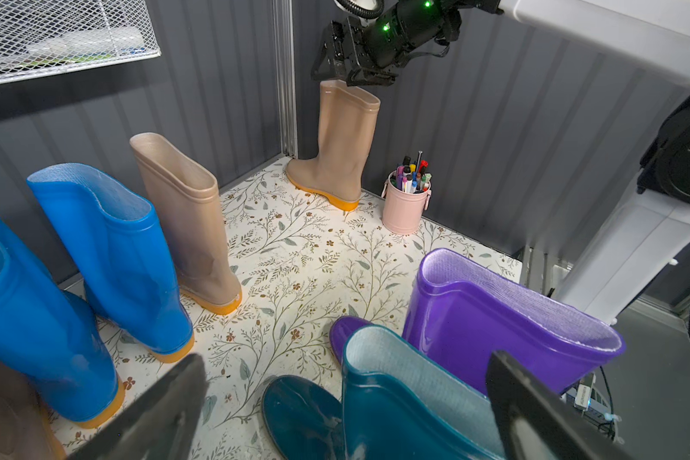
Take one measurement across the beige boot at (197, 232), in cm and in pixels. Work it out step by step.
True span ≈ 28.6 cm
Edge pixels: (165, 137), (225, 314)
Span in the image = √((225 - 165)² + (314 - 137)²) = 187 px
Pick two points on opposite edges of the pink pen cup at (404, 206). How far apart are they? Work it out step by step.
True span ≈ 9.6 cm
Edge pixels: (382, 197), (422, 214)
Span in the image = √((422 - 382)² + (214 - 197)²) = 43 px
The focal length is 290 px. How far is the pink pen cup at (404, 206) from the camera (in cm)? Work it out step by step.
Depth = focal length · true span / span in the image = 290 · 9.6 / 43 = 64.7 cm
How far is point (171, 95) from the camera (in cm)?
59.9
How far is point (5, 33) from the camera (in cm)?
32.4
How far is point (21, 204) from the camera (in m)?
0.462
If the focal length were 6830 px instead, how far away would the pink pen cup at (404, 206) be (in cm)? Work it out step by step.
Depth = focal length · true span / span in the image = 6830 · 9.6 / 43 = 1524.8 cm
